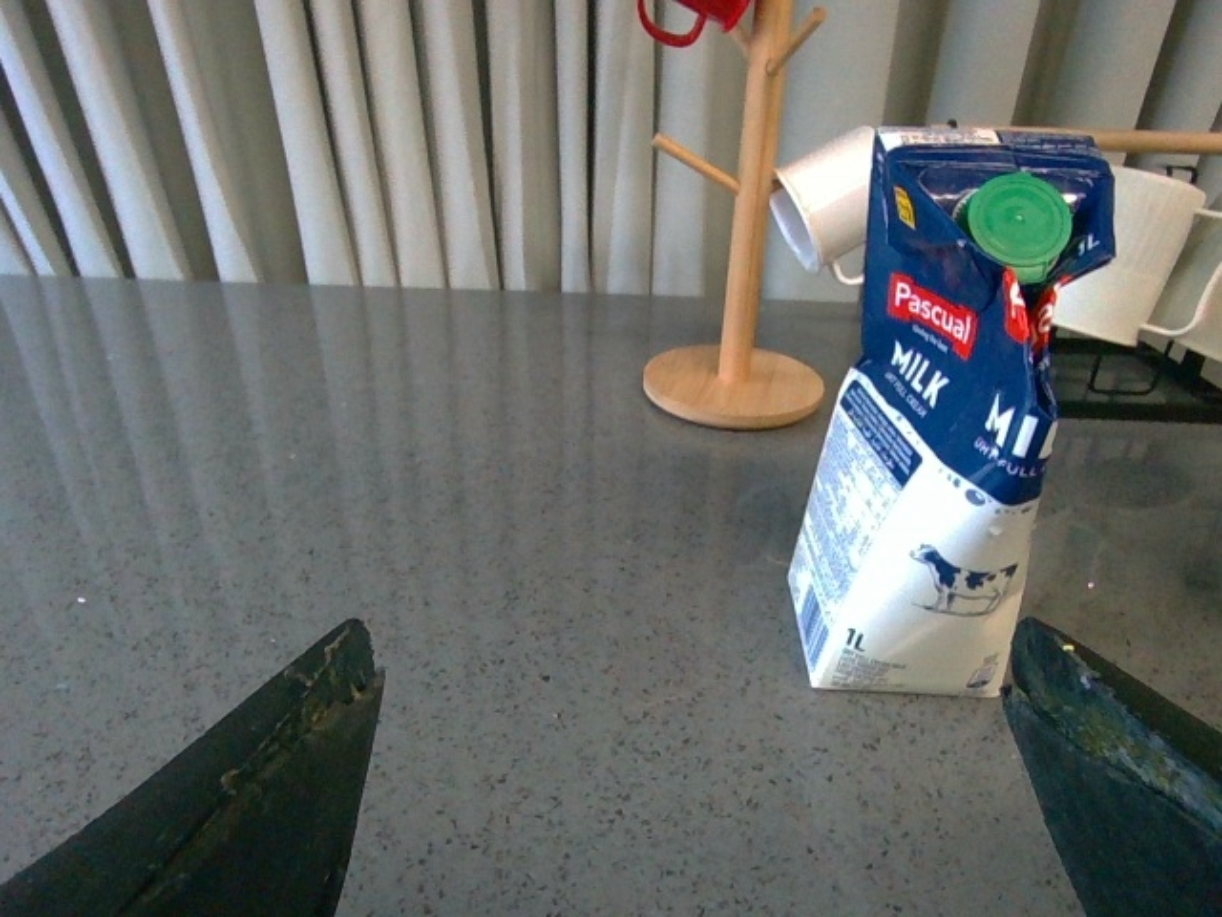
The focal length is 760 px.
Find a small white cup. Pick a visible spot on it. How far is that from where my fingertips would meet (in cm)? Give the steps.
Where the fingertips would meet: at (678, 630), depth ≈ 10.2 cm
Small white cup: at (821, 201), depth ≈ 45.2 cm
Forward = object depth - fingertip depth = 45.2 - 10.2 = 35.0 cm
Right of the fingertips ≈ 11.6 cm
Down from the fingertips ≈ -18.1 cm
Straight-line distance = sqrt(forward^2 + right^2 + down^2) = sqrt(35.0^2 + 11.6^2 + (-18.1)^2) = 41.1 cm
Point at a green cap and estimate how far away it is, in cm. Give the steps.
Position in the image: (1020, 220)
Edge pixels: (981, 188), (1059, 252)
Size in pixels = sqrt((1059 - 981)^2 + (252 - 188)^2) = 101 px
Physical size ≈ 2.9 cm
Distance = focal length * physical size / size in pixels = 760 * 2.9 / 101 = 21.8 cm
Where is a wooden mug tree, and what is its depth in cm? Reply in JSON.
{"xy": [732, 386], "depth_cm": 52.6}
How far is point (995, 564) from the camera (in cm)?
23.8
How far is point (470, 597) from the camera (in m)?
0.339
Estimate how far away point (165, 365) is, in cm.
55.9
